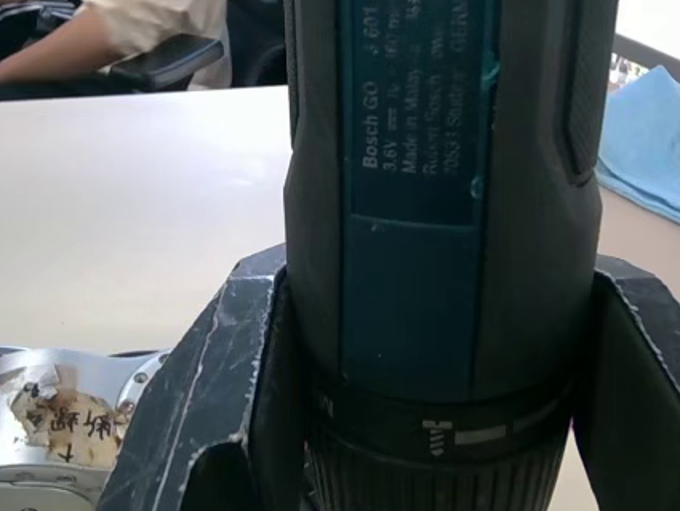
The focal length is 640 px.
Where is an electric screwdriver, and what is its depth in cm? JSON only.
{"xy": [452, 21], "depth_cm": 5.8}
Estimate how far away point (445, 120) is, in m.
0.061
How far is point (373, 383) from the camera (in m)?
0.071
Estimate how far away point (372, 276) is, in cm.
6.7
